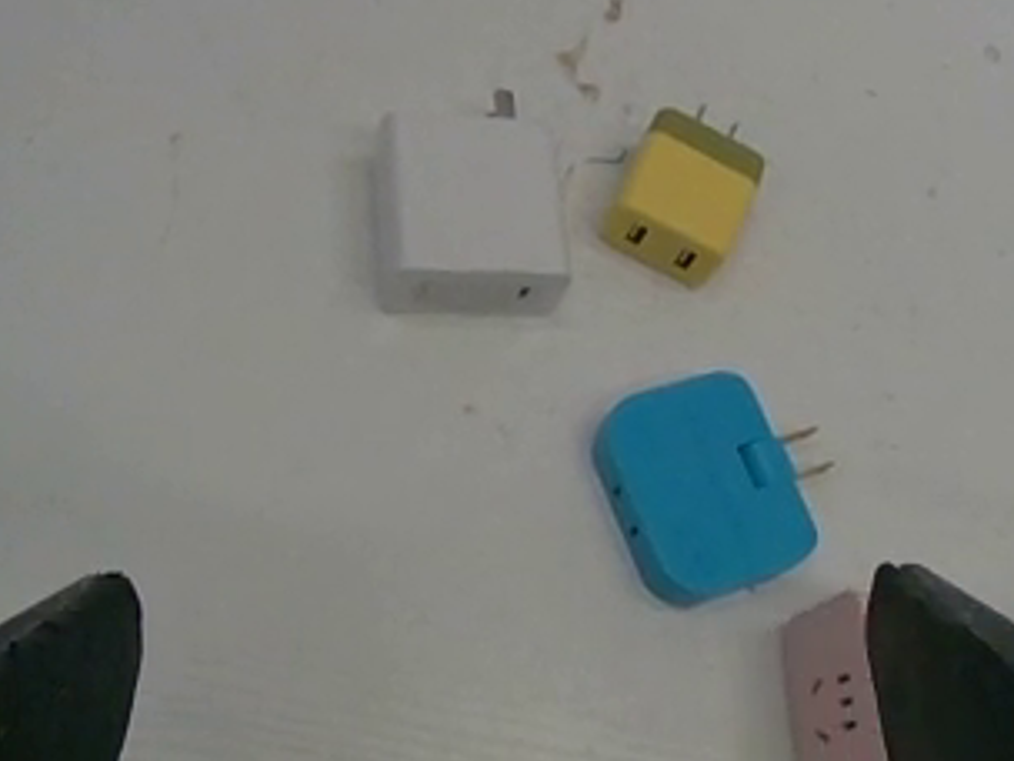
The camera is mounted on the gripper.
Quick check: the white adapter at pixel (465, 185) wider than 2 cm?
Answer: yep
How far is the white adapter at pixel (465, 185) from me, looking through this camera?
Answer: Roughly 0.394 m from the viewpoint.
